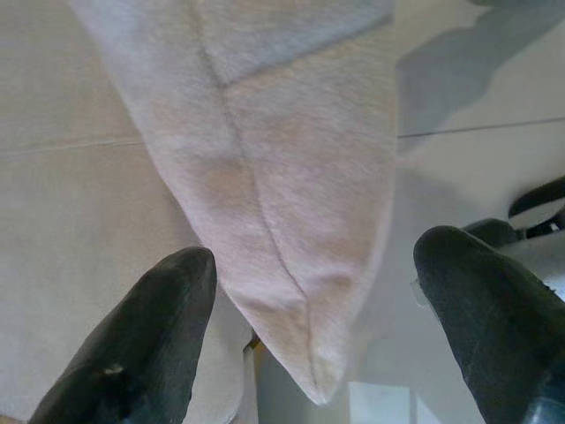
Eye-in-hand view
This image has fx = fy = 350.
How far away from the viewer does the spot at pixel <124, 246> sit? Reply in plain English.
The spot at pixel <124, 246> lies at roughly 29.8cm from the camera.
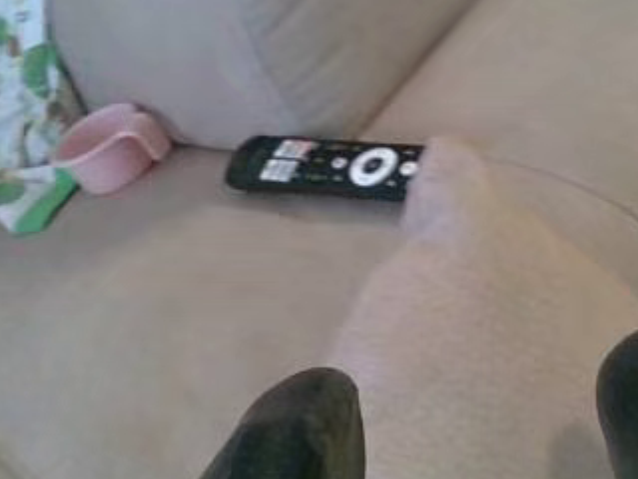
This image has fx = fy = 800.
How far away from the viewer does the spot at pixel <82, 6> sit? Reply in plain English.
The spot at pixel <82, 6> lies at roughly 65.6cm from the camera.
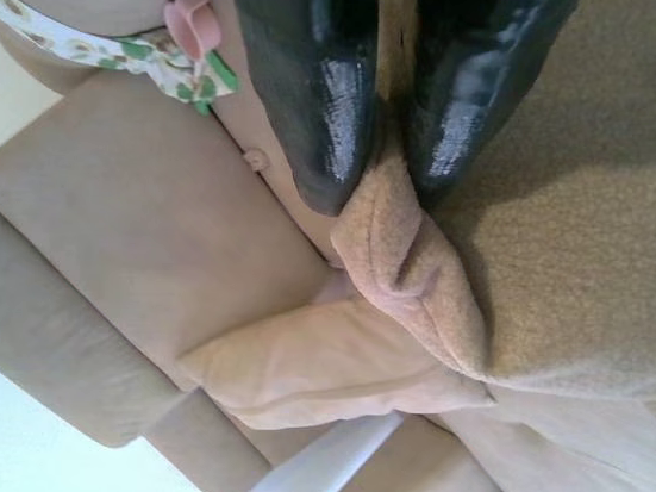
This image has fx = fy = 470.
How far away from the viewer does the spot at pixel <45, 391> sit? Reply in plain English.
The spot at pixel <45, 391> lies at roughly 92.4cm from the camera.
